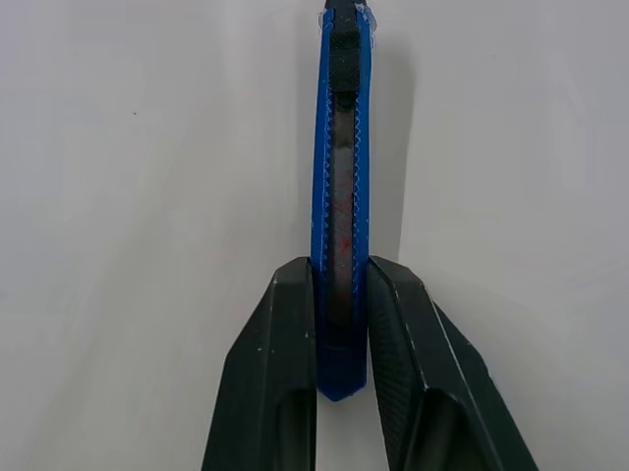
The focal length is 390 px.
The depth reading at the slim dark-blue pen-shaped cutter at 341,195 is 97 millimetres.
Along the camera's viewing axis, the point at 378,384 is 78 millimetres out.
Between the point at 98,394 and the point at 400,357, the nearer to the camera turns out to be the point at 400,357.
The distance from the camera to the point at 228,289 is 99 millimetres.
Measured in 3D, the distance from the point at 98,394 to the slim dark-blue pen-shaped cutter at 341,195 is 79 millimetres.
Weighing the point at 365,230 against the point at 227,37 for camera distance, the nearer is the point at 365,230.
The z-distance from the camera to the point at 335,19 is 101 millimetres.
